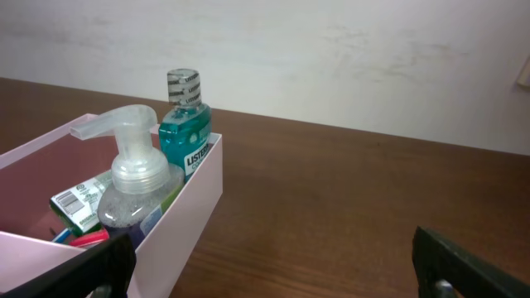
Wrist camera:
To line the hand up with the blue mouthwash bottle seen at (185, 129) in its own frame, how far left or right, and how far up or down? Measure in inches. To center the blue mouthwash bottle seen at (185, 129) on the tool axis, the gripper moves 3.1 in to the left and 0.9 in down.
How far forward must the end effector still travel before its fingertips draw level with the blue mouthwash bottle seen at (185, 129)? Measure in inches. 7.0 in along the approach axis.
